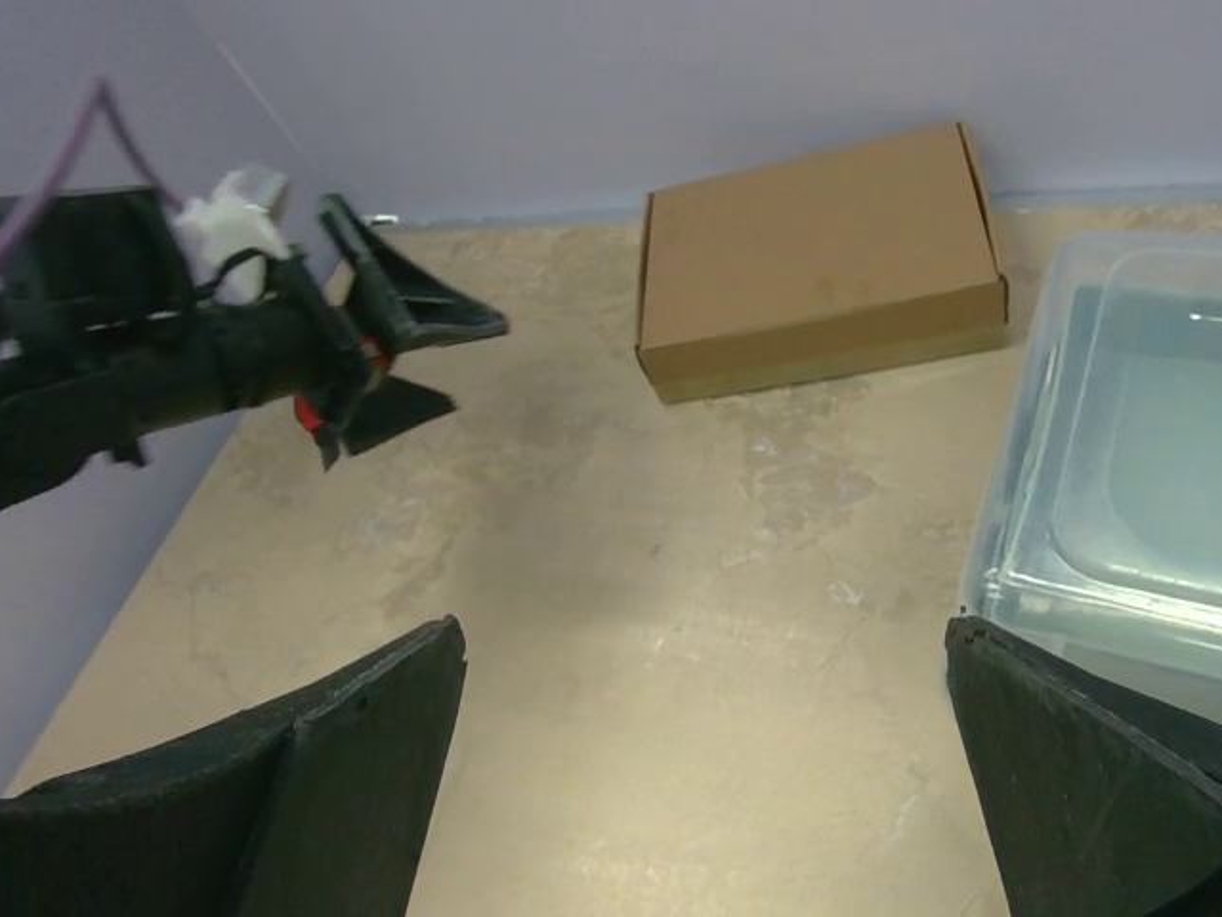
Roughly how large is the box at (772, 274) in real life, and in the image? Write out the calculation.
Physical span ≈ 25.3 cm
Endpoints: (641, 301), (987, 231)
Apparent span = √((987 − 641)² + (301 − 231)²) = 353 px
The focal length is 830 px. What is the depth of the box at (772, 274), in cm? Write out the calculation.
Distance = focal length × physical span / apparent span = 830 × 25.3 / 353 = 59.5 cm
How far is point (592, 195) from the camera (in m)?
0.814
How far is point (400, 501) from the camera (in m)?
0.679
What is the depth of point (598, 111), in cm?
73.5
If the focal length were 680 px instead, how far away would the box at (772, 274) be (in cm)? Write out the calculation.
Distance = focal length × physical span / apparent span = 680 × 25.3 / 353 = 48.7 cm
